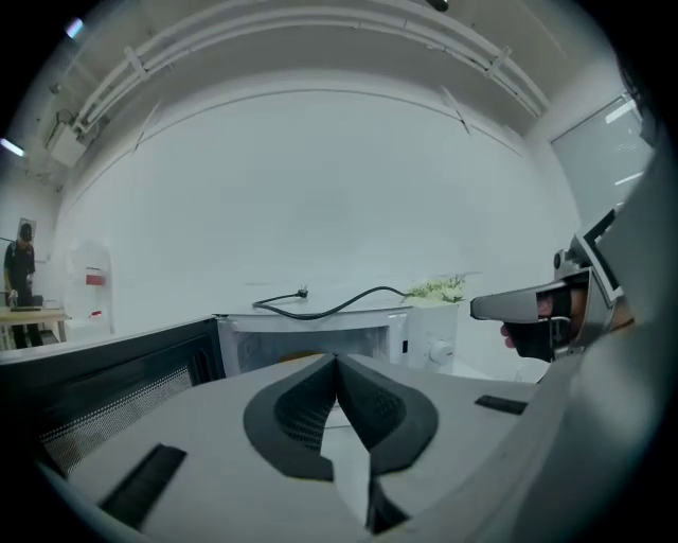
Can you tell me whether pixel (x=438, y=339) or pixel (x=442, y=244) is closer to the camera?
It's pixel (x=438, y=339).
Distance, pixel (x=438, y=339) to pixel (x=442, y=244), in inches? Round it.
Estimated: 23 inches.
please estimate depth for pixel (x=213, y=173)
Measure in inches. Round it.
Around 24 inches.
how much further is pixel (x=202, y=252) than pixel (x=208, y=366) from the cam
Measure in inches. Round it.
By about 15 inches.
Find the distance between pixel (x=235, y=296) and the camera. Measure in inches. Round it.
It's 23 inches away.
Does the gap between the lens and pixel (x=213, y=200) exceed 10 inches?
yep
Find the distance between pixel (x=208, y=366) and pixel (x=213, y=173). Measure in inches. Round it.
They're about 34 inches apart.
